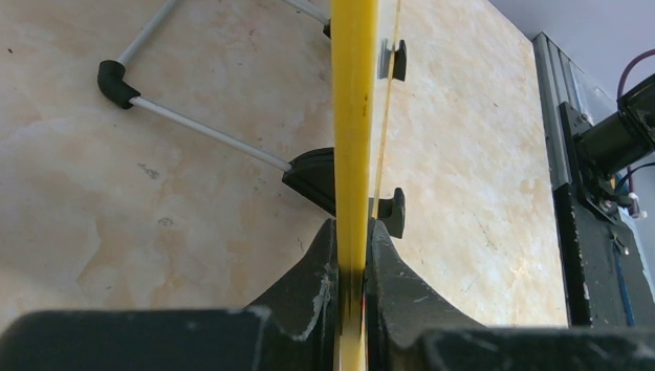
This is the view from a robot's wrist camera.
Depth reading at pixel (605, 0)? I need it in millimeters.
702 millimeters

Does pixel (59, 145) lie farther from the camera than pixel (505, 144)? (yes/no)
no

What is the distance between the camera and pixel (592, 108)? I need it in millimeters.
701 millimeters

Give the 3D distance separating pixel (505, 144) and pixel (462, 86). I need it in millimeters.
74 millimeters

